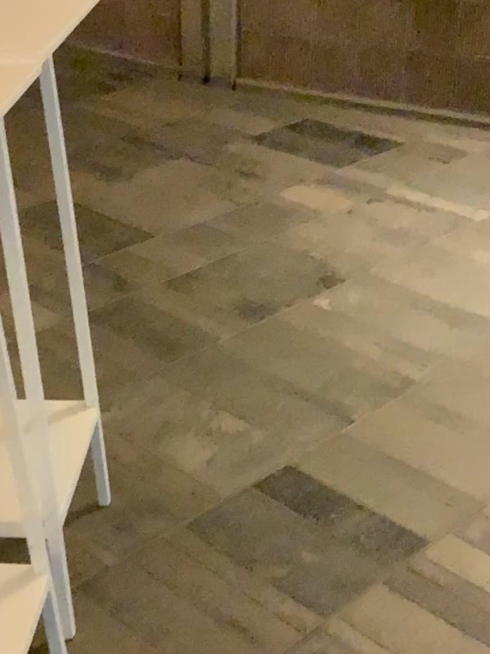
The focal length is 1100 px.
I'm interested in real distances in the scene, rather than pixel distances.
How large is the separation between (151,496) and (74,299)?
22.4 inches

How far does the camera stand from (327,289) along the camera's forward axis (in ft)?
12.1

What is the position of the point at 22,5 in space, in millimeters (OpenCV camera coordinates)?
(-405, -584, 2012)

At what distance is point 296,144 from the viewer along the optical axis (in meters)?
5.04

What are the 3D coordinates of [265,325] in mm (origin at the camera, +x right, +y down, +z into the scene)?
(63, -3, 3446)

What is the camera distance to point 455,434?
2891mm

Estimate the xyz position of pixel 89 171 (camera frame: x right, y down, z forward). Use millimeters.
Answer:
(-669, -672, 4742)

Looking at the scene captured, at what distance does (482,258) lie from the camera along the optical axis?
392 centimetres

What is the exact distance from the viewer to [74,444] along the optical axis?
2335mm

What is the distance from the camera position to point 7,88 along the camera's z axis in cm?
151

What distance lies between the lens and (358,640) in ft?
7.25

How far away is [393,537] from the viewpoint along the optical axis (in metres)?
2.51

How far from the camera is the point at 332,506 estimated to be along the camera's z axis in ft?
8.56
